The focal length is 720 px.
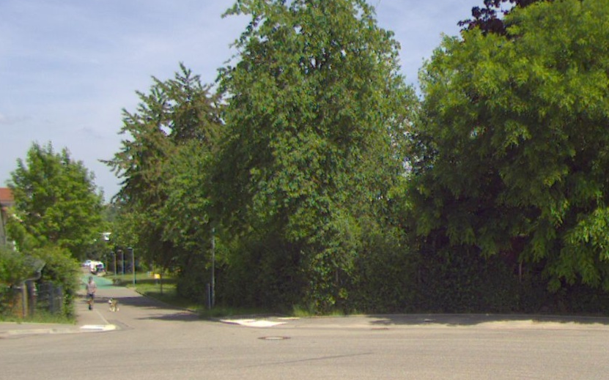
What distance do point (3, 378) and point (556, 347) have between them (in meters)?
9.45

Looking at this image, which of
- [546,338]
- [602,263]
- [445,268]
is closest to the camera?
[546,338]

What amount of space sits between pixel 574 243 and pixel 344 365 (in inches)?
439

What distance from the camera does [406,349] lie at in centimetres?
1343

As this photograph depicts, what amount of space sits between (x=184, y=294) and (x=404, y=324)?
99.8 feet

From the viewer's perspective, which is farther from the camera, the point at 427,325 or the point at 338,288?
the point at 338,288

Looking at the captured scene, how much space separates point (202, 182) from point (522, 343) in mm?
15256

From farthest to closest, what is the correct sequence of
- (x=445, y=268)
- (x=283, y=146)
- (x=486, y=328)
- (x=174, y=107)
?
(x=174, y=107) > (x=283, y=146) > (x=445, y=268) > (x=486, y=328)

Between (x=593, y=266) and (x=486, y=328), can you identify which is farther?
(x=593, y=266)

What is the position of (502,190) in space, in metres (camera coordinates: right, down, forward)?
(6.08, 0.01, 21.73)

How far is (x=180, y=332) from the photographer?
16907 mm

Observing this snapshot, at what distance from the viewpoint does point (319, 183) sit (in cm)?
2410

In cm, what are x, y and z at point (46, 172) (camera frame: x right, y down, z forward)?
(-1906, -109, 5703)

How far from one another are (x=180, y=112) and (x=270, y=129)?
27.2 meters

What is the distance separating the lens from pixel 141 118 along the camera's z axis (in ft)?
158

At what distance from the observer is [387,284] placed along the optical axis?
883 inches

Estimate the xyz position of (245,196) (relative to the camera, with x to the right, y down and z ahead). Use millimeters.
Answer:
(-2011, 240, 25692)

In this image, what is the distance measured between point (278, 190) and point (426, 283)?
5.48 meters

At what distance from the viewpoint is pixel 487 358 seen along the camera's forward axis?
1184 cm

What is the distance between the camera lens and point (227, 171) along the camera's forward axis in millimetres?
26396

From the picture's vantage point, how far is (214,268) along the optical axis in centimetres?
3855

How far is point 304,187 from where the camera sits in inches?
918
